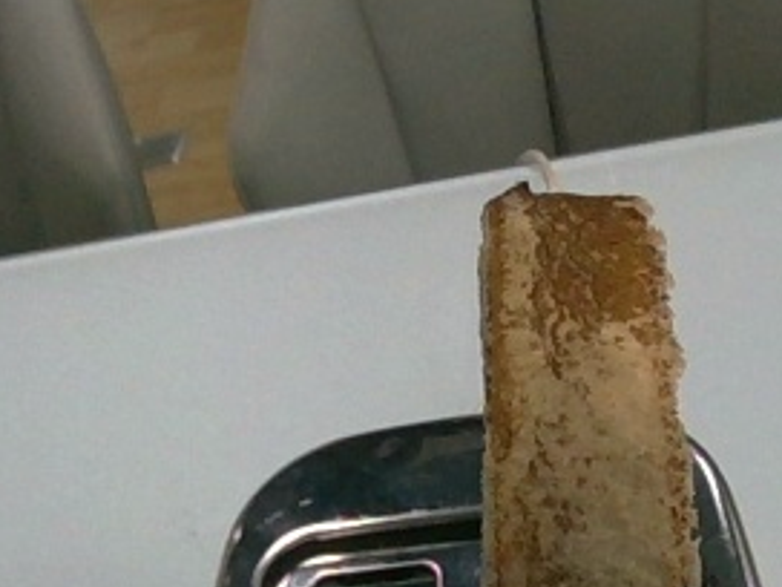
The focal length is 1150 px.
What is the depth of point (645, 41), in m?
0.891
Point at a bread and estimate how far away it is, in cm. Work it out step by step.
Location: (587, 476)
Endpoints: (483, 465), (687, 463)
Apparent span = √((687 - 483)² + (465 - 463)²) = 204 px
Physical span ≈ 1.6 cm
Depth = focal length × physical span / apparent span = 1150 × 1.6 / 204 = 9.0 cm
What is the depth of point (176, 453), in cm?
62.8
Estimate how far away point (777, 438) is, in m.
0.557
